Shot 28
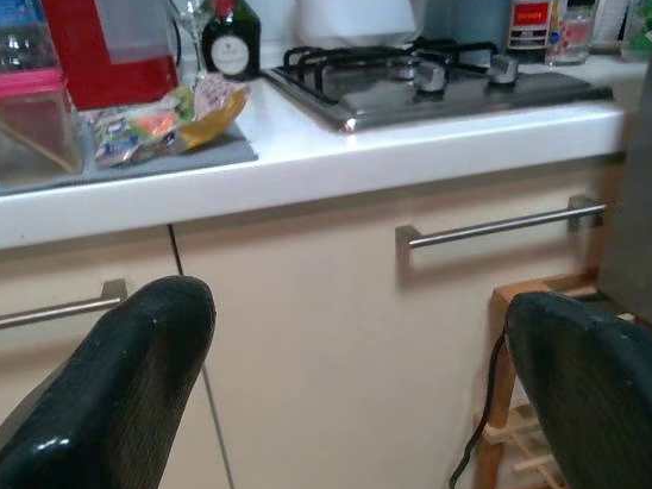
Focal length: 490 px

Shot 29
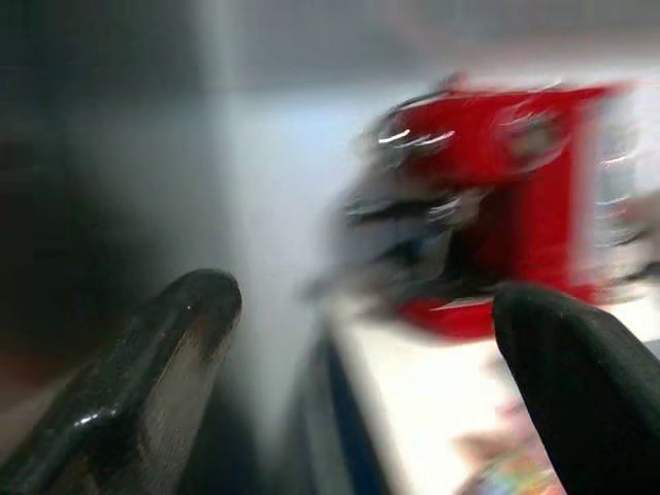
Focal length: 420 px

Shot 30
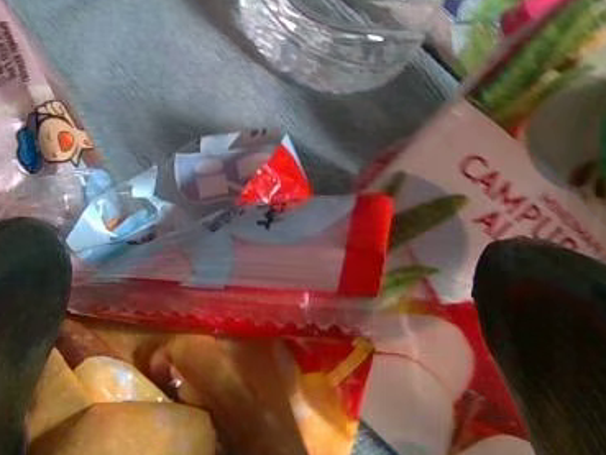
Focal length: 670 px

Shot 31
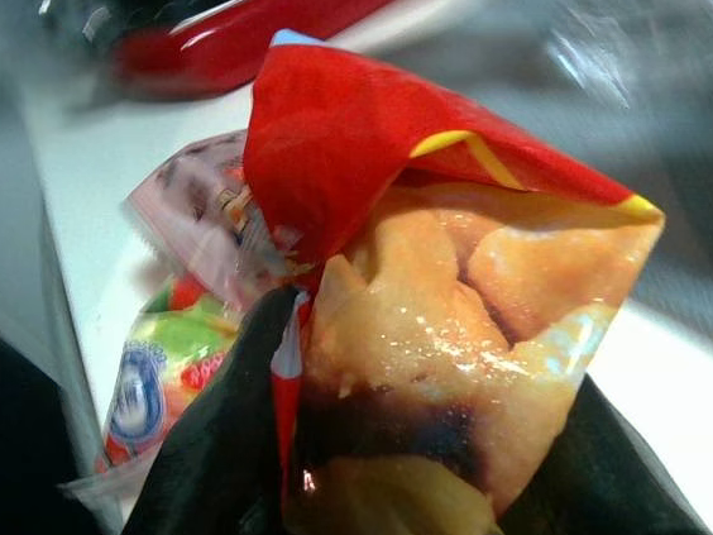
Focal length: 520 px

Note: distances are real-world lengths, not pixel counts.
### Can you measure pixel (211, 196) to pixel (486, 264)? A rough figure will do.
10 cm.

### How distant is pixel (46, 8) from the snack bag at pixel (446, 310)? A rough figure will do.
32 cm.

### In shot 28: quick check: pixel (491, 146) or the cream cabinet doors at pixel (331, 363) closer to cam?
Pixel (491, 146).

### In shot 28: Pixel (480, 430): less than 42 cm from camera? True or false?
False.

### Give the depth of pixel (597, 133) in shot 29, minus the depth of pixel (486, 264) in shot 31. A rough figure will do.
41 cm.

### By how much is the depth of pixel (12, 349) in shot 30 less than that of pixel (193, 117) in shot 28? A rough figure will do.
29 cm.

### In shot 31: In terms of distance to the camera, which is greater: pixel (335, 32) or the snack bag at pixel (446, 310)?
Pixel (335, 32).

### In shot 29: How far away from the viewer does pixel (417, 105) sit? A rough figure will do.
50 cm.

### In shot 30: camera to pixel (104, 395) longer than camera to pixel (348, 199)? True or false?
False.

